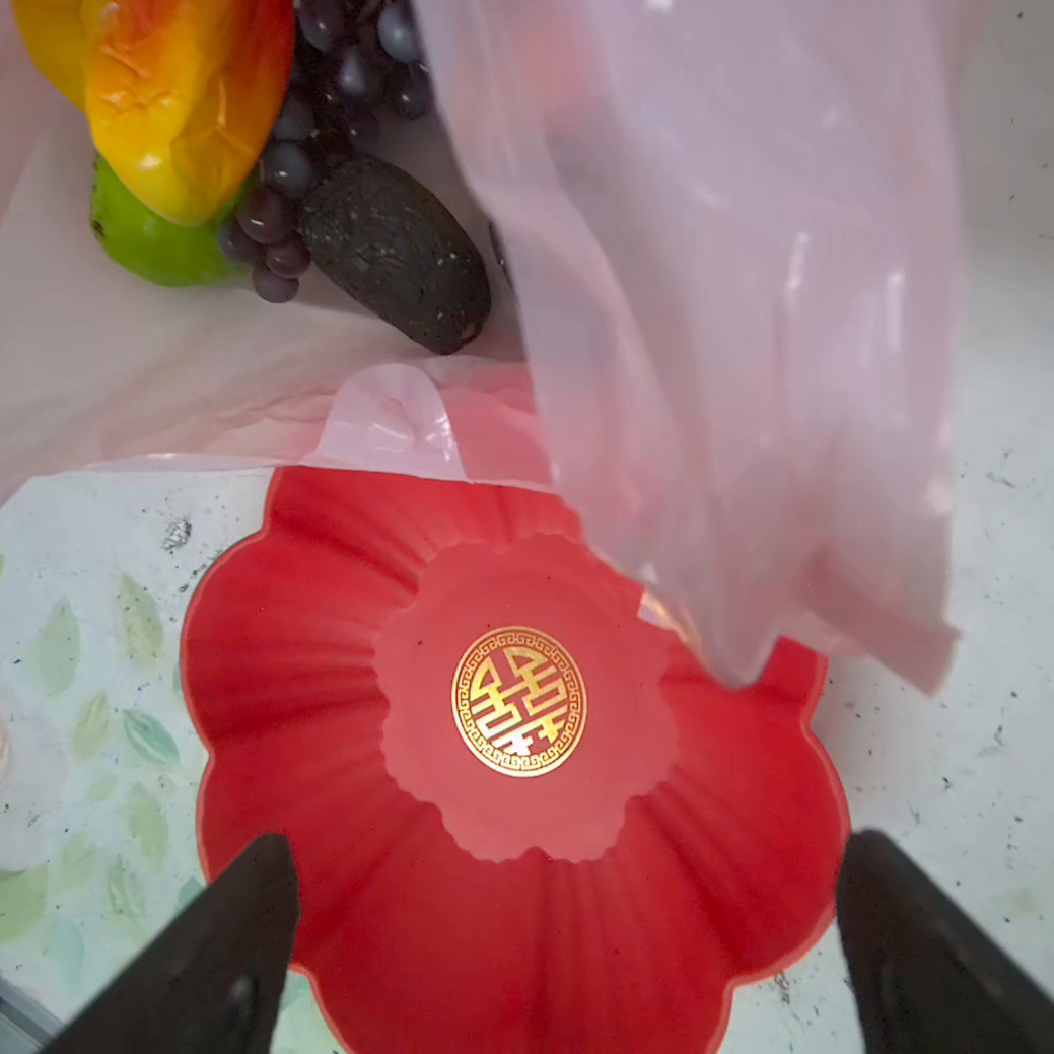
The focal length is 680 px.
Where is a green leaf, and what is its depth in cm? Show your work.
Location: (55, 650)
Edges: (39, 684), (76, 619)
Apparent size = sqrt((76 - 39)^2 + (684 - 619)^2) = 75 px
Real size: about 3.8 cm
Distance from the camera = focal length * real size / apparent size = 680 * 3.8 / 75 = 34.5 cm
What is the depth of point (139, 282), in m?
0.334
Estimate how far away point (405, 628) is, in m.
0.305
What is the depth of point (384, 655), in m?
0.307
